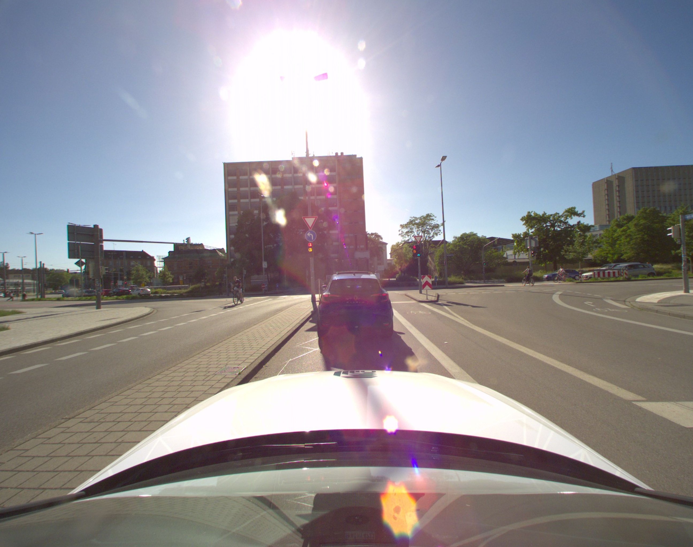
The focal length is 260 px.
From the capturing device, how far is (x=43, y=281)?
5360 cm

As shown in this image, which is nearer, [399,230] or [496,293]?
[496,293]

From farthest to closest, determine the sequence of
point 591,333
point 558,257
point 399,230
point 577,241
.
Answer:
point 399,230, point 558,257, point 577,241, point 591,333

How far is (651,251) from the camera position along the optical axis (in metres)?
46.7

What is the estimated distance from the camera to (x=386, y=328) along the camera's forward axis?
5.91 meters

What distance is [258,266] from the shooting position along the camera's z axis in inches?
2056

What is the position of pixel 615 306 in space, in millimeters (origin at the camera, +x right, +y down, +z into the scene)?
(10281, 1316, 10083)

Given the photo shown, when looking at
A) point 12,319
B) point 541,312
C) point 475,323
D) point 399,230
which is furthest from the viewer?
point 399,230

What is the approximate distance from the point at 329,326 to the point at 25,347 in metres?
8.11

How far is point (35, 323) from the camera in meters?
12.6

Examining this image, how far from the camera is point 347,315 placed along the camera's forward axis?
5791 mm

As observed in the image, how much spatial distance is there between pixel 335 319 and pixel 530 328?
517 cm

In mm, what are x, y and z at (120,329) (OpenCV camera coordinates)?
(-8189, 2000, 9182)

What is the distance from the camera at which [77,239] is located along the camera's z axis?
18.6 metres

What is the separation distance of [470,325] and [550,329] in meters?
1.85

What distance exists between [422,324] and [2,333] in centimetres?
1546

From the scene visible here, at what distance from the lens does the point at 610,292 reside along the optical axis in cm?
1353

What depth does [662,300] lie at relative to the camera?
1037 cm

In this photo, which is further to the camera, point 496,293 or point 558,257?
point 558,257

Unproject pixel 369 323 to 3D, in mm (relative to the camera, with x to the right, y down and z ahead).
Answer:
(387, 1119, 5698)

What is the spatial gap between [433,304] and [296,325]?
24.7ft

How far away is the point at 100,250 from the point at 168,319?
14.8 m
